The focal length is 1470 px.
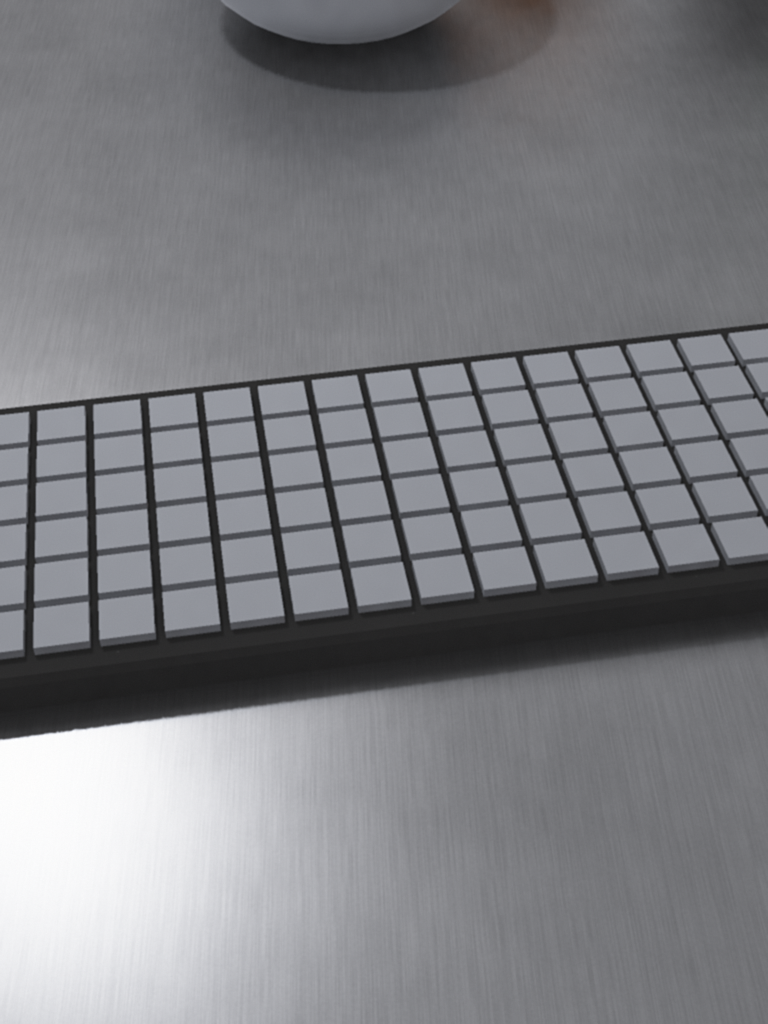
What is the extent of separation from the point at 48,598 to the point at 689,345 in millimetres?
243

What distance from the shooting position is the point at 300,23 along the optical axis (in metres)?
0.71

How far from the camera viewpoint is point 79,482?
478mm

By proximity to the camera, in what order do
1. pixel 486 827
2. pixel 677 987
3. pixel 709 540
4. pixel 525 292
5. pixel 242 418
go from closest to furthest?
pixel 677 987, pixel 486 827, pixel 709 540, pixel 242 418, pixel 525 292

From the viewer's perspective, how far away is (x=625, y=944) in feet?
1.22

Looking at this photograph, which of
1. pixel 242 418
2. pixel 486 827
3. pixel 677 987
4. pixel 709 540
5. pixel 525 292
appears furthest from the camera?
pixel 525 292

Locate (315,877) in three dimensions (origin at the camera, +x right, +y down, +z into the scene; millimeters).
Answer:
(-18, 96, 386)

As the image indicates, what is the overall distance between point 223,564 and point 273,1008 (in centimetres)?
14.0

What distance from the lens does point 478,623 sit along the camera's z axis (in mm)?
435

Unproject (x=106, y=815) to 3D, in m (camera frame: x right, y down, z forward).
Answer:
(-0.076, 0.083, 0.402)

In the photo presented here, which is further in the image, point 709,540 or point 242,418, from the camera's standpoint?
point 242,418

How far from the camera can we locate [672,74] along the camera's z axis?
0.72 meters

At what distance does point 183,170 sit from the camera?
2.160 ft

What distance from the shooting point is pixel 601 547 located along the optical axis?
452mm

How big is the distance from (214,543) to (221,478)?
2.8 centimetres

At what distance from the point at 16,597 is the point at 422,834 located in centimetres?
14.2

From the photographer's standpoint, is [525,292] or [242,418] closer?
[242,418]

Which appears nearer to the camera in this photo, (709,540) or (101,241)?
(709,540)

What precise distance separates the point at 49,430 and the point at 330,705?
146mm

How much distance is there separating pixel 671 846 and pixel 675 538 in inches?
4.06

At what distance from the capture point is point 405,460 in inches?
19.03

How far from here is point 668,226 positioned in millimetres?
617

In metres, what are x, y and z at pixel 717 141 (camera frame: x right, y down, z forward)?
(0.152, -0.169, 0.669)
